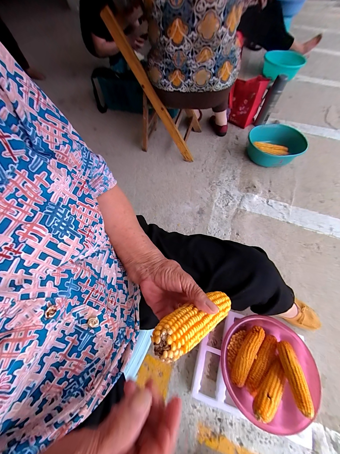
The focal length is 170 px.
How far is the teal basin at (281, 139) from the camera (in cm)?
102.3
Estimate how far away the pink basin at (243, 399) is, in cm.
50.1
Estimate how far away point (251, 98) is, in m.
1.099
